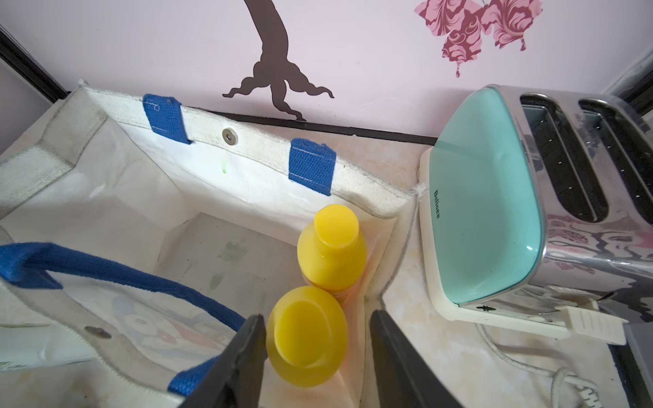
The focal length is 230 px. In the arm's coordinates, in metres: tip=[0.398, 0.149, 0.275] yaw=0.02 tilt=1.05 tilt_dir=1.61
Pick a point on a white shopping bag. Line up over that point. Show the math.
White shopping bag: at (160, 204)
Going straight down, the gripper lands at: (320, 332)
Gap right in the image ≈ -0.221 m
Gap up in the image ≈ 0.148 m
Image right, in the arm's axes = (cos(yaw), sin(yaw)) = (cos(0.02), sin(0.02)) = (1.000, 0.020)
Image up, in the arm's axes = (-sin(yaw), cos(yaw)) = (-0.020, 1.000)
Move = gap right × image right + gap up × image up = -0.221 × (1.000, 0.020) + 0.148 × (-0.020, 1.000) = (-0.224, 0.144) m
Target = tip + move = (0.398, 0.149) + (-0.224, 0.144) = (0.174, 0.293) m
Distance to move = √((-0.224)² + 0.144²) = 0.266 m
Lined up already (within 0.02 m)? 0.266 ≥ 0.02, so no
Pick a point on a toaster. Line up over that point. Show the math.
Toaster: at (536, 169)
Going straight down, the gripper lands at: (320, 332)
Gap right in the image ≈ 0.202 m
Gap up in the image ≈ 0.130 m
Image right, in the arm's axes = (cos(yaw), sin(yaw)) = (cos(0.02), sin(0.02)) = (1.000, 0.020)
Image up, in the arm's axes = (-sin(yaw), cos(yaw)) = (-0.020, 1.000)
Move = gap right × image right + gap up × image up = 0.202 × (1.000, 0.020) + 0.130 × (-0.020, 1.000) = (0.199, 0.134) m
Target = tip + move = (0.398, 0.149) + (0.199, 0.134) = (0.597, 0.283) m
Distance to move = √(0.199² + 0.134²) = 0.240 m
Lined up already (within 0.02 m)? 0.240 ≥ 0.02, so no
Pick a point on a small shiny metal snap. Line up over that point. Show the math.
Small shiny metal snap: at (230, 136)
Going straight down, the gripper lands at: (320, 332)
Gap right in the image ≈ -0.081 m
Gap up in the image ≈ 0.141 m
Image right, in the arm's axes = (cos(yaw), sin(yaw)) = (cos(0.02), sin(0.02)) = (1.000, 0.020)
Image up, in the arm's axes = (-sin(yaw), cos(yaw)) = (-0.020, 1.000)
Move = gap right × image right + gap up × image up = -0.081 × (1.000, 0.020) + 0.141 × (-0.020, 1.000) = (-0.084, 0.139) m
Target = tip + move = (0.398, 0.149) + (-0.084, 0.139) = (0.314, 0.288) m
Distance to move = √((-0.084)² + 0.139²) = 0.162 m
Lined up already (within 0.02 m)? 0.162 ≥ 0.02, so no
